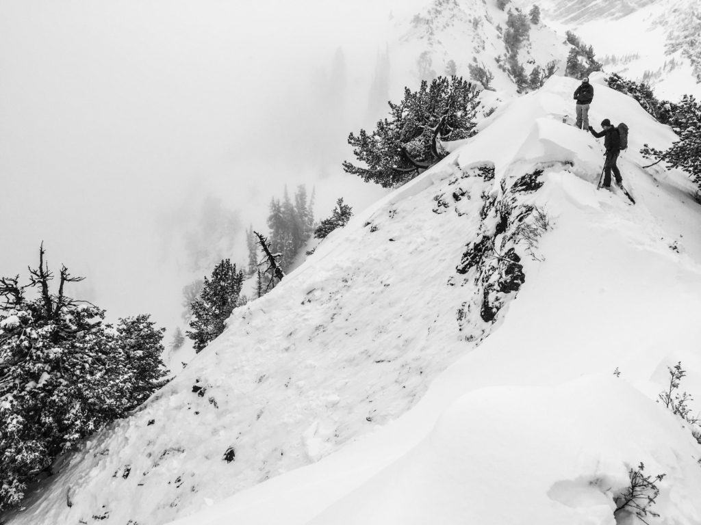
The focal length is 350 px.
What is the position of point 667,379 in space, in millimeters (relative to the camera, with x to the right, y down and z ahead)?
(3901, 1435, 4258)

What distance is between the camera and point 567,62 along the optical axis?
195 feet

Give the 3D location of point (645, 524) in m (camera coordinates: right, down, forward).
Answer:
(2.20, 1.96, 2.58)

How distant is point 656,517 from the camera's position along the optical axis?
259cm

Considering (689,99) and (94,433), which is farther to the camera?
(94,433)

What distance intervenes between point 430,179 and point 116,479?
1557 cm

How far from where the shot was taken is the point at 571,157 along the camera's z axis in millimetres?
9906

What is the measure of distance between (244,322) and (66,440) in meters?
7.95

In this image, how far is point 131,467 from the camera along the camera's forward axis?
11094 mm

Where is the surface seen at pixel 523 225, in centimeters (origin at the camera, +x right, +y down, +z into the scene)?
(440, -93, 882)

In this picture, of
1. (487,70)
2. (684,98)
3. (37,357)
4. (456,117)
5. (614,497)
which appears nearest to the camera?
(614,497)

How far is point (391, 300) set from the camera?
11.3 metres

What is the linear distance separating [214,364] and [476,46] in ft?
293

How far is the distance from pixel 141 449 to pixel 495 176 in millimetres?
14868

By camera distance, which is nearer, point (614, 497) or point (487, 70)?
point (614, 497)

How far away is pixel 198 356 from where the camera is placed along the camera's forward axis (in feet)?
45.7

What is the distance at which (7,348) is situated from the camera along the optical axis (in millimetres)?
12453

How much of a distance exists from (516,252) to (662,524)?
6.63 metres

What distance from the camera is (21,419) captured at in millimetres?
11945

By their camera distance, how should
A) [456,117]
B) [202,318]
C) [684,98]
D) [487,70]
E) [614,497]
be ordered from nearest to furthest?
[614,497] < [684,98] < [456,117] < [202,318] < [487,70]

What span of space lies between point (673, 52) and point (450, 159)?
104 metres

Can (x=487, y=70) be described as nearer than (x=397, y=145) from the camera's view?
No

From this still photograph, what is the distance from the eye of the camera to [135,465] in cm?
1108
